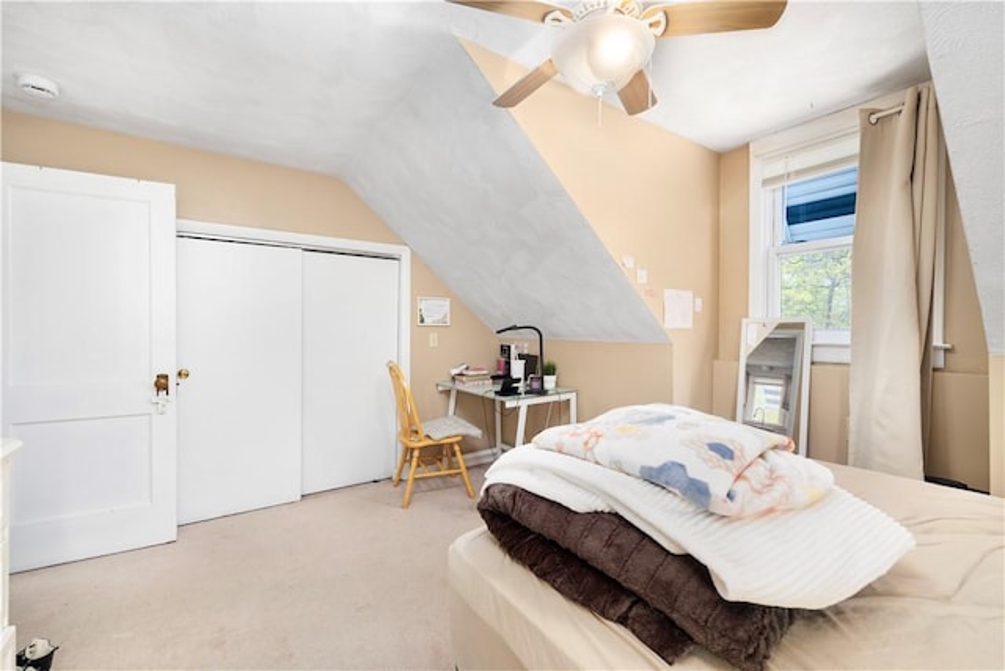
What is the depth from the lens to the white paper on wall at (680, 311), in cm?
283.6
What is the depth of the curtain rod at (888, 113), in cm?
223.0
